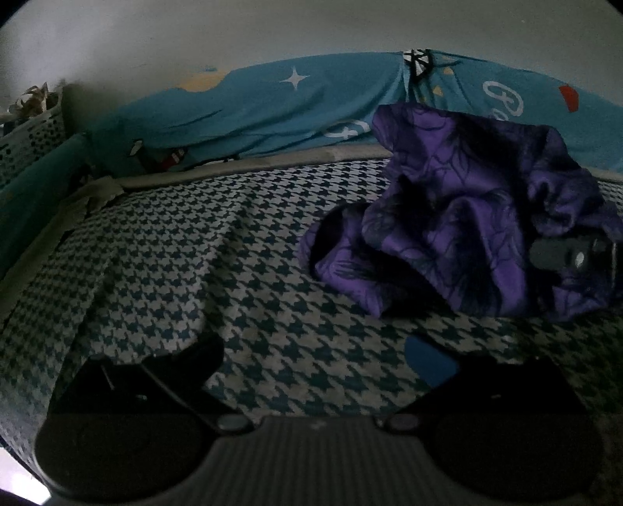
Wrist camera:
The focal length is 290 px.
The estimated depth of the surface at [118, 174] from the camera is 19.4 inches.
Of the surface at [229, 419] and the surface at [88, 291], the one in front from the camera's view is the surface at [229, 419].
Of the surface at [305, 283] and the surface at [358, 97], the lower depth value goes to the surface at [305, 283].
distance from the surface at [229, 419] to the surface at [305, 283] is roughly 7.9 inches
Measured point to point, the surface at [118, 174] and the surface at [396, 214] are 22.9 inches apart.
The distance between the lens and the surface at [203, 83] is 16.7 inches.
